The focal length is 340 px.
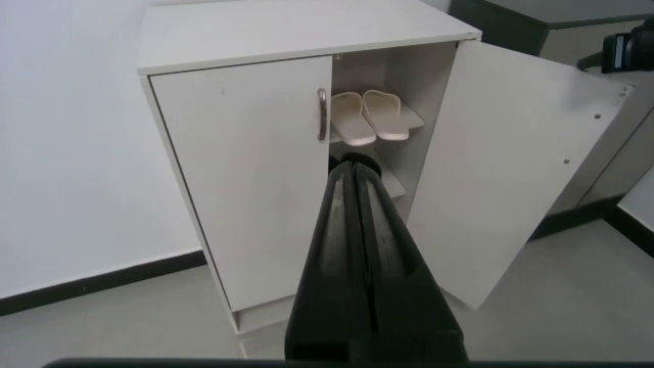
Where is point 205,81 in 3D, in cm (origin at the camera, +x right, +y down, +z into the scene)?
(-16.1, -14.3, 44.9)

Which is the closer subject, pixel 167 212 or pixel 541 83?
pixel 541 83

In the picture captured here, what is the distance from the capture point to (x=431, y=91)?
70.0cm

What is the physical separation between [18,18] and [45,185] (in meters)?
0.372

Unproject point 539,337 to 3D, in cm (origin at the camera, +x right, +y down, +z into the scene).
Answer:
(68.3, 48.1, 106.4)

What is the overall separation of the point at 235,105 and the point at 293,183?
0.197 meters

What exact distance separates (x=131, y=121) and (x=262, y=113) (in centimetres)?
41.4

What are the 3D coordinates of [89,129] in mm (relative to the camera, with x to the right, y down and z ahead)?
(-517, -128, 729)

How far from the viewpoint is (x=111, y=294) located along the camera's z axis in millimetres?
1037

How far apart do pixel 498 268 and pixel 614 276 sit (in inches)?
31.37

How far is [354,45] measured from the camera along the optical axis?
48.8cm

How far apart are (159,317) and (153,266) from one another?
6.19 inches

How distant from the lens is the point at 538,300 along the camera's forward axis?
45.03 inches

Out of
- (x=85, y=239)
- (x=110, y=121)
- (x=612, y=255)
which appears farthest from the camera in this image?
(x=612, y=255)

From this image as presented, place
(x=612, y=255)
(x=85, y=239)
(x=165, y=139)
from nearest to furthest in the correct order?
(x=165, y=139) → (x=85, y=239) → (x=612, y=255)

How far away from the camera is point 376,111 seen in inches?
29.08

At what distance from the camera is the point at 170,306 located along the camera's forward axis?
1.025 m

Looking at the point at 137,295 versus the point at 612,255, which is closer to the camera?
the point at 137,295

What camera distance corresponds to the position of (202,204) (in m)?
0.583

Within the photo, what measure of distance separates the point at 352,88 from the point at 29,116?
0.708 meters

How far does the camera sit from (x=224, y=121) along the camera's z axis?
19.49 inches

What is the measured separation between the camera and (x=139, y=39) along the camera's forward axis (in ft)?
2.111

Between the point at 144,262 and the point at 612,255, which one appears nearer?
the point at 144,262
